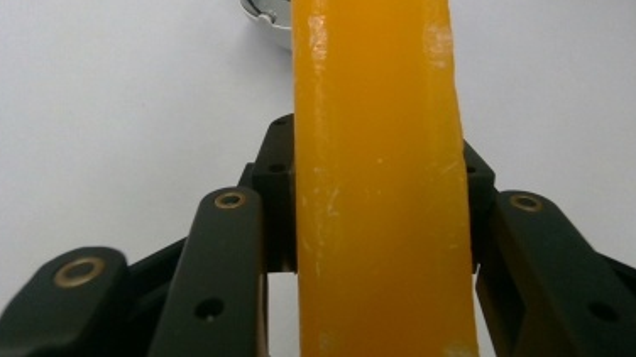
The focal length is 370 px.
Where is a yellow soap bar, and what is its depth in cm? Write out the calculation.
Position in the image: (381, 188)
Endpoints: (296, 156), (462, 150)
Span in pixels = √((462 - 296)² + (156 - 150)²) = 166 px
Real span ≈ 3.4 cm
Depth = focal length × real span / span in pixels = 370 × 3.4 / 166 = 7.6 cm
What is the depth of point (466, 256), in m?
0.071
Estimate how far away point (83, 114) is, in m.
0.247
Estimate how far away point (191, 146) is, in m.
0.240
